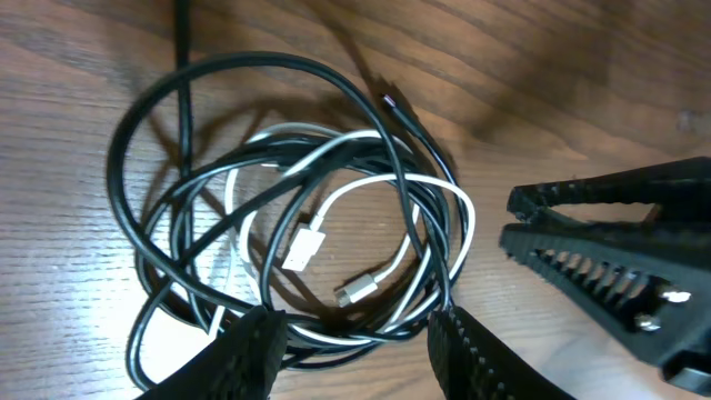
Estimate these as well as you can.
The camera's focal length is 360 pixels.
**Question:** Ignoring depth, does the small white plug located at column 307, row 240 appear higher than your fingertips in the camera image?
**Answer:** Yes.

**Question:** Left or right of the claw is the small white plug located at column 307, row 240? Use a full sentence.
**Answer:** Aligning the TCP with the small white plug located at column 307, row 240 requires a shift to the left.

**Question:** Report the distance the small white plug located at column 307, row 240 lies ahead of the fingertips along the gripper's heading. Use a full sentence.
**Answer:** To be level with the small white plug located at column 307, row 240, the gripper must still advance 3.4 in.

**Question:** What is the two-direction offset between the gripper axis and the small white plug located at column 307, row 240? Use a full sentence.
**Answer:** The sideways and vertical offset from the gripper's axis to the small white plug located at column 307, row 240 is 1.0 in left and 1.1 in down.

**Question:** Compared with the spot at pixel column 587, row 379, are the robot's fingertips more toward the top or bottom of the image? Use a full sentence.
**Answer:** The robot's fingertips are nearer the top of the image than the spot at pixel column 587, row 379.

